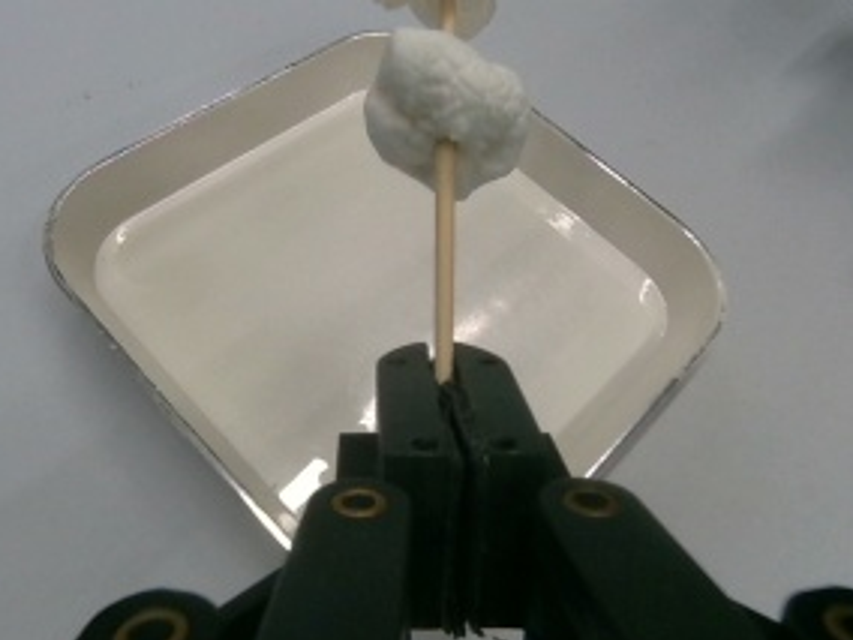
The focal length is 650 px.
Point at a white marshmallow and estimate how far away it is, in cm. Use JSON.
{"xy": [446, 97], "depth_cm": 10.1}
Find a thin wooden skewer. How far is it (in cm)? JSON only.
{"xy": [446, 148], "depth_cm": 11.2}
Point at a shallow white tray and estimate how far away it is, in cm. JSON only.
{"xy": [238, 235], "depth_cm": 19.4}
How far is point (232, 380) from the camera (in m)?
0.172
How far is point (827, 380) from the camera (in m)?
0.201
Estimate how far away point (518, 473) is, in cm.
7.8
